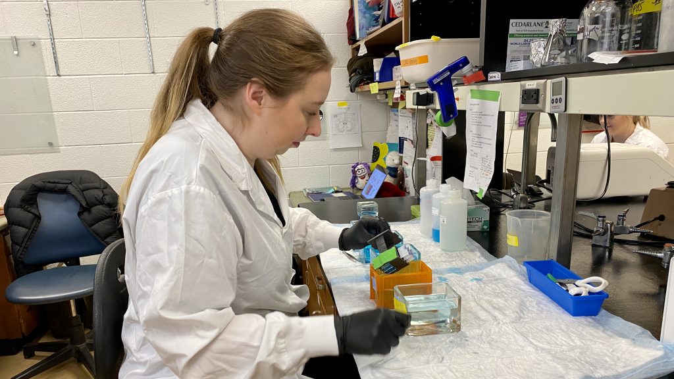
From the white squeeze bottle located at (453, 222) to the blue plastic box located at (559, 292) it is 0.40 meters.
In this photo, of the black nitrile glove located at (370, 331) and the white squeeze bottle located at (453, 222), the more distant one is the white squeeze bottle.
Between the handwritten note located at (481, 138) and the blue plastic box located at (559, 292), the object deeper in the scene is the handwritten note.
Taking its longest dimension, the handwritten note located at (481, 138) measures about 0.28 meters.
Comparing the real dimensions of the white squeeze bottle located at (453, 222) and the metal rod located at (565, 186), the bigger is the metal rod.
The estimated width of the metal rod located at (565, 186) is 0.05 meters.
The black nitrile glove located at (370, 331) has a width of 0.08 meters.
